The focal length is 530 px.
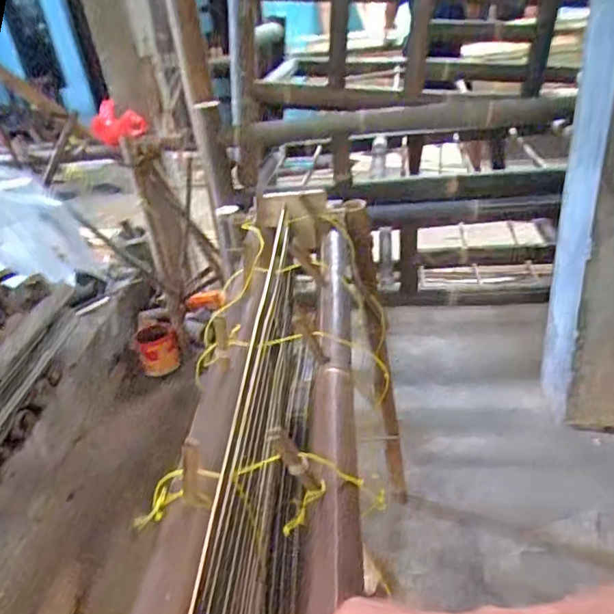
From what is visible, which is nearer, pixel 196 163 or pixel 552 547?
pixel 552 547

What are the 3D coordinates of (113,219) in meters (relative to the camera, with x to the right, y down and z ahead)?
(-0.985, -0.445, 2.724)

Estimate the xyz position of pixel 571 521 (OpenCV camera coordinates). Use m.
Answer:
(0.692, 0.560, 1.396)

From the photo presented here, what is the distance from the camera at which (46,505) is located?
4.829ft

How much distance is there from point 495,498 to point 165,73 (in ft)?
5.406

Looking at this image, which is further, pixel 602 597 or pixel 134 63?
pixel 134 63

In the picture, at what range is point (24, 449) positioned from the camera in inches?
57.10

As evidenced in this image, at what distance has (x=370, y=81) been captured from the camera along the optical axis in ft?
4.783

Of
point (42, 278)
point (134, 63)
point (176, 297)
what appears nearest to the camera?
point (42, 278)

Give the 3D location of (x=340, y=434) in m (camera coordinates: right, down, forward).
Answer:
(0.039, 0.152, 0.635)

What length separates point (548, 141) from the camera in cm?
205.8

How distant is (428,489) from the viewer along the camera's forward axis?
58.45 inches

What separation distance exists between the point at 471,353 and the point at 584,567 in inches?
33.45

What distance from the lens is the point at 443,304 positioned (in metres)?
1.860

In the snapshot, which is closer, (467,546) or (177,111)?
(467,546)

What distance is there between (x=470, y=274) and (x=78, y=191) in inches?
71.83

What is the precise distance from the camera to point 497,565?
4.322ft

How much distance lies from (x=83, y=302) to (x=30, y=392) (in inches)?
15.44

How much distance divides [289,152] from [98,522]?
1487 millimetres

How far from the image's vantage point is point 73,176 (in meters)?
2.419

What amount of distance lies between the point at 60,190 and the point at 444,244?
180.1 cm

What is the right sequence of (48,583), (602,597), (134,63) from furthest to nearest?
(134,63), (48,583), (602,597)

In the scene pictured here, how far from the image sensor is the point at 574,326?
4.897 ft
